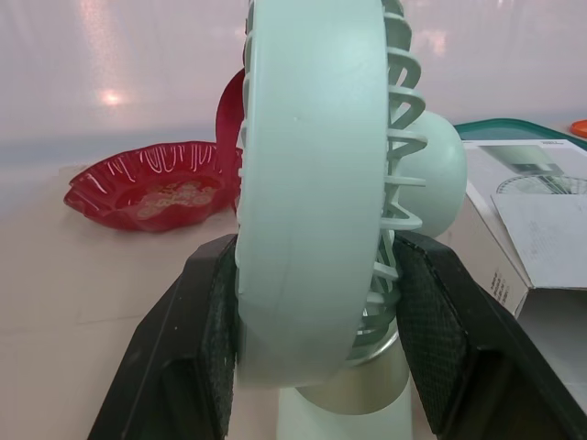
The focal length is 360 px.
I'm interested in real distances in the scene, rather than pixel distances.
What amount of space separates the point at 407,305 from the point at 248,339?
0.04 metres

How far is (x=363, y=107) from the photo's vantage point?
66 millimetres

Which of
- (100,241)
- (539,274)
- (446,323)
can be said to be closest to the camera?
(446,323)

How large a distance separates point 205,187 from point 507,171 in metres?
0.36

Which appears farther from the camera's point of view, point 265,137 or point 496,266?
point 496,266

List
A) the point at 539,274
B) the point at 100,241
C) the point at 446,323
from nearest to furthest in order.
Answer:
the point at 446,323 → the point at 539,274 → the point at 100,241

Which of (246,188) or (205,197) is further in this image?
(205,197)

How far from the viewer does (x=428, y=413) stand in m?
0.07

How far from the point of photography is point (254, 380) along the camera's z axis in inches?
3.21

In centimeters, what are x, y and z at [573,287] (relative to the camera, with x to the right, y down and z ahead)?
(15.1, 3.6, 19.2)

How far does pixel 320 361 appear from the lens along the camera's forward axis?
0.08 m

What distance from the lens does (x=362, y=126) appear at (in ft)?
0.21

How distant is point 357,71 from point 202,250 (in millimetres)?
49

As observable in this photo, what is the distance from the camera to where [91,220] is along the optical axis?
43.4 cm

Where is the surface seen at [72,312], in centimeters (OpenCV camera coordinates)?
(-18.7, 7.8, 30.1)

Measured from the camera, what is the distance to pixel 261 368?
3.06 inches

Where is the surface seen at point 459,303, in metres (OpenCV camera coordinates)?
(0.029, 0.015, 0.062)

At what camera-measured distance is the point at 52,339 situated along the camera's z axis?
27.6 cm

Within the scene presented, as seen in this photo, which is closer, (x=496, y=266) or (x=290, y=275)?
(x=290, y=275)

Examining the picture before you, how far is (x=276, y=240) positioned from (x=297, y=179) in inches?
0.45

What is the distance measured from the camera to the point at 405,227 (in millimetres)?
75

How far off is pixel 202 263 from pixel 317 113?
0.04 m

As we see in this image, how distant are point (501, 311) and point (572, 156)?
36.7 centimetres
